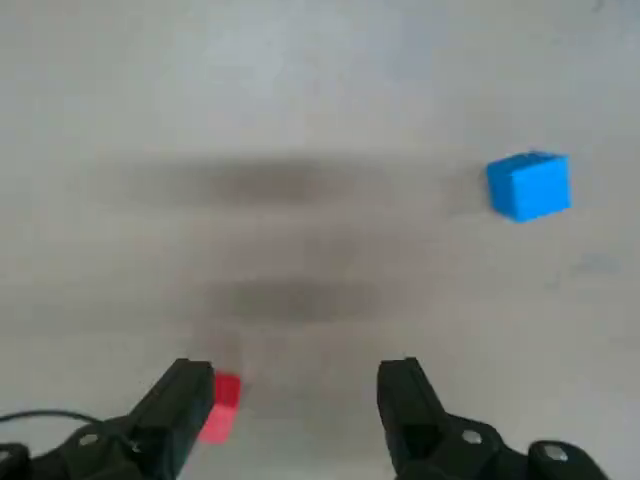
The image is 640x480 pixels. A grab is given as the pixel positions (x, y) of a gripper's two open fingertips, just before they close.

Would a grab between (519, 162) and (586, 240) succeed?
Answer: No

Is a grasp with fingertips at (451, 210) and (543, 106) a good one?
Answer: No

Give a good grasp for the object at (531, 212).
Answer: [[501, 222], [531, 138]]

